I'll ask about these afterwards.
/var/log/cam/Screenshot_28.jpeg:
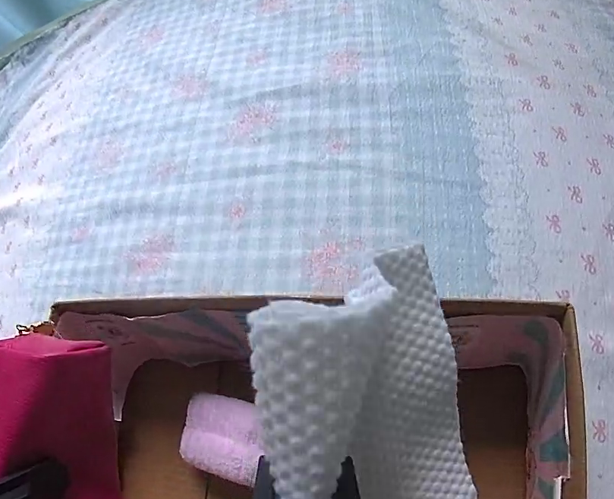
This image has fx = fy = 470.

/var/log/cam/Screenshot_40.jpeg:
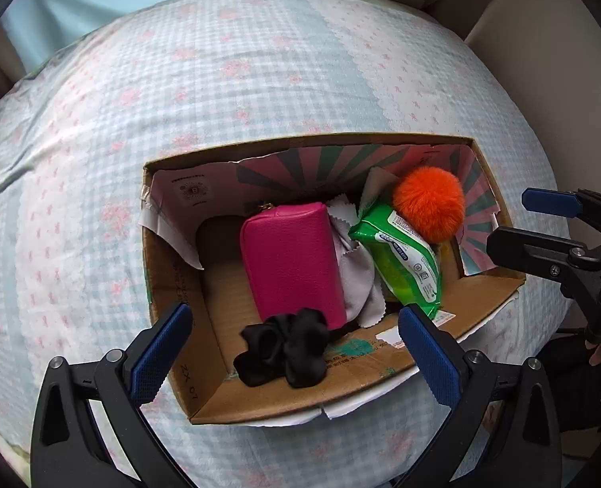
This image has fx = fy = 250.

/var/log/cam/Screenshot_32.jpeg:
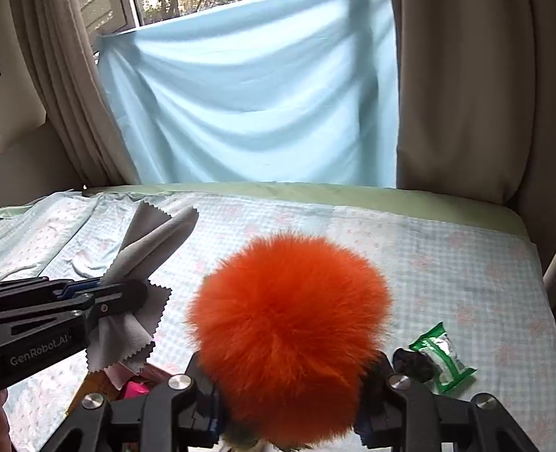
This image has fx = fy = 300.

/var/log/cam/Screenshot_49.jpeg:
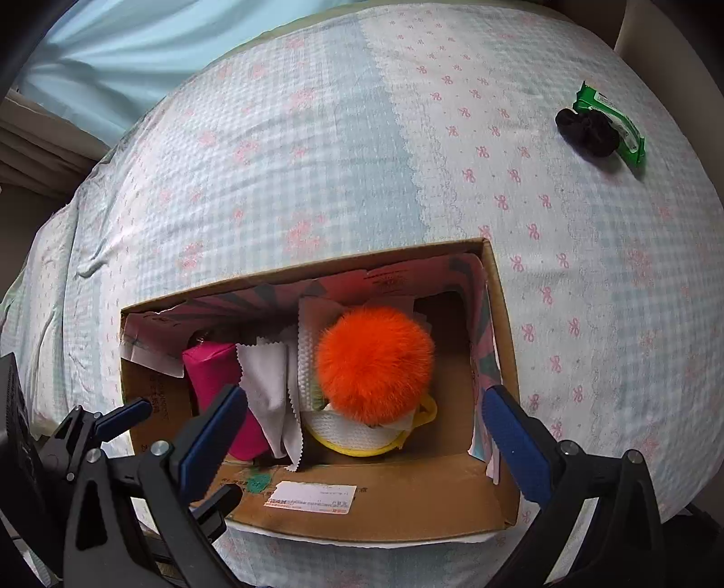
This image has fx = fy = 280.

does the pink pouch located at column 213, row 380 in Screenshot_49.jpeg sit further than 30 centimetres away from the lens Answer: no
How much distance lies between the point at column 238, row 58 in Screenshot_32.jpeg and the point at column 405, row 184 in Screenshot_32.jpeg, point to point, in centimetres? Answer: 70.6
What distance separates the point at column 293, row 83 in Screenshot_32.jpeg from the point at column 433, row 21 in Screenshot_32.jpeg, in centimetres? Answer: 53.5
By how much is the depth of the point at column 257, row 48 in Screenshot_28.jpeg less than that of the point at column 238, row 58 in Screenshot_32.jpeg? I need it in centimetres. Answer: 44.3
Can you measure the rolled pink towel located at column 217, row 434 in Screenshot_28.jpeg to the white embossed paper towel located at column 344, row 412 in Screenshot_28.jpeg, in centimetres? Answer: 19.7
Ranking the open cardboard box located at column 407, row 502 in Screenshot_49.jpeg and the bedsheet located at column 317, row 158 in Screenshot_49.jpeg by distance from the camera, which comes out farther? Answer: bedsheet
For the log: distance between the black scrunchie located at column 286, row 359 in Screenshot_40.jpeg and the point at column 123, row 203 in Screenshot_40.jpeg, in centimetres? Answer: 24.1
